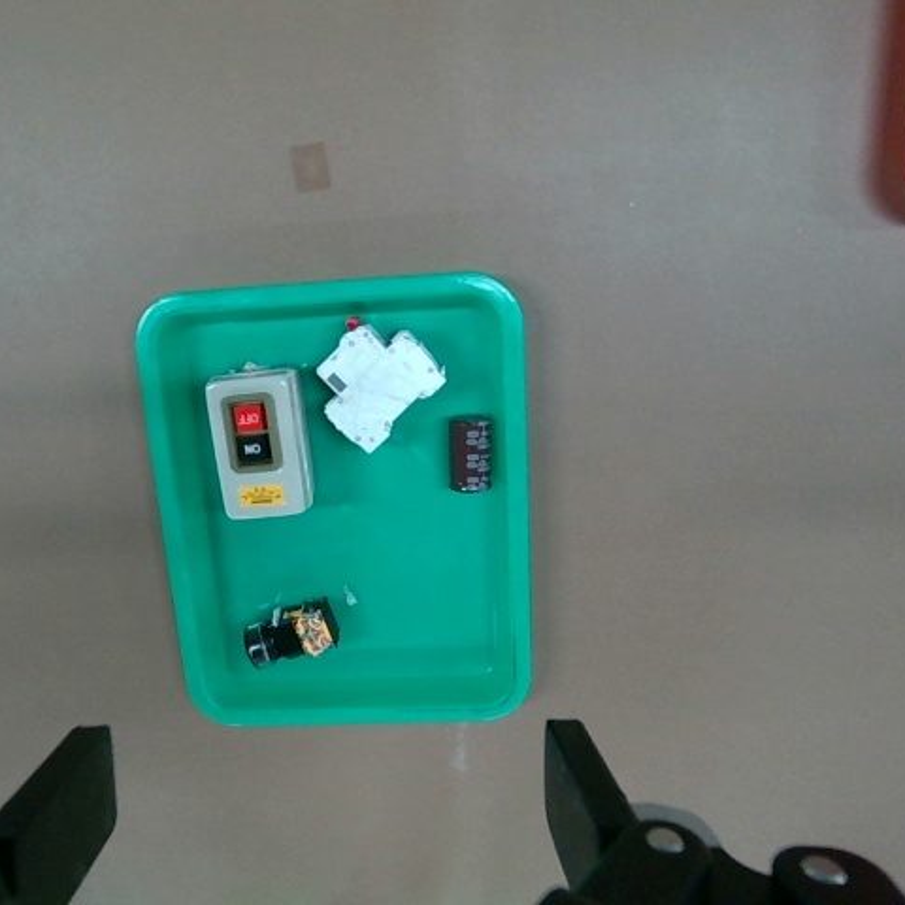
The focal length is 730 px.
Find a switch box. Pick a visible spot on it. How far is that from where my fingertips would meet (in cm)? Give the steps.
Where the fingertips would meet: at (333, 737), depth ≈ 16.4 cm
Switch box: at (257, 415), depth ≈ 48.1 cm
Forward = object depth − fingertip depth = 48.1 − 16.4 = 31.7 cm
Right of the fingertips ≈ -7.0 cm
Down from the fingertips ≈ -9.2 cm
Distance = √(forward² + right² + down²) = √(31.7² + (-7.0)² + (-9.2)²) = 33.7 cm
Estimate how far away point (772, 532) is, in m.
0.53
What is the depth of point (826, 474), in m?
0.52
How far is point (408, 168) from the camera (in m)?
0.48
